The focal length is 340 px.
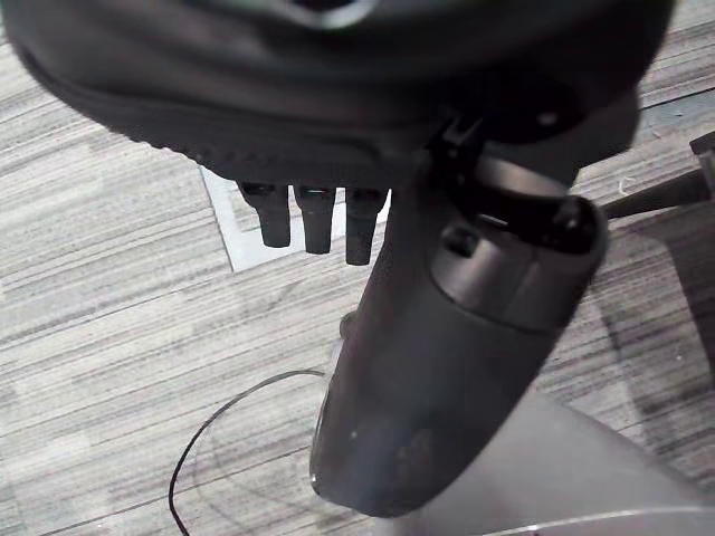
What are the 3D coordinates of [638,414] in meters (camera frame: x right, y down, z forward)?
(0.496, 0.241, 0.596)

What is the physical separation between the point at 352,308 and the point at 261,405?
23.1 centimetres

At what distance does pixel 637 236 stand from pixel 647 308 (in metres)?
0.130

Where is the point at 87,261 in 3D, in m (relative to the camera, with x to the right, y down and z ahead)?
(-0.483, -0.031, 0.598)

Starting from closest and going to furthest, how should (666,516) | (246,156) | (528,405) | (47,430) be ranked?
(246,156) → (666,516) → (528,405) → (47,430)

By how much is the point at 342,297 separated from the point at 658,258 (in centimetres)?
56.5

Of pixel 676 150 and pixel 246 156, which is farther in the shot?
pixel 676 150

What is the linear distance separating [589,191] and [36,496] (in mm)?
1127

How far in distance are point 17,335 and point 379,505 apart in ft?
2.554

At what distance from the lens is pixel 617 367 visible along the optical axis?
600mm

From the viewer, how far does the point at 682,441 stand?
59.2cm

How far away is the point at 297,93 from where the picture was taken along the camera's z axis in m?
0.046

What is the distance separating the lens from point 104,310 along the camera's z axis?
0.594 m

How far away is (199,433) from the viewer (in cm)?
58.5

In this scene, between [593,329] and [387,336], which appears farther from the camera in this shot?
[593,329]

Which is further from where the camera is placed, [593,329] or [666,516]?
[593,329]

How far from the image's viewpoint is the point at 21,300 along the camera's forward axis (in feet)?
1.948

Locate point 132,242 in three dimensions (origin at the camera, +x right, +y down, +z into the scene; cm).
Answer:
(-40.4, -6.5, 60.0)

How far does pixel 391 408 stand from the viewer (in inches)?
3.11

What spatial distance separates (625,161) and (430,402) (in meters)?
0.760

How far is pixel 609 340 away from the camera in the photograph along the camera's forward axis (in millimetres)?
601

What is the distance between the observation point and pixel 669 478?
3.95 inches

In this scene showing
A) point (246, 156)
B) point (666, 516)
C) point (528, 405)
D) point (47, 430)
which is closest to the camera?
point (246, 156)
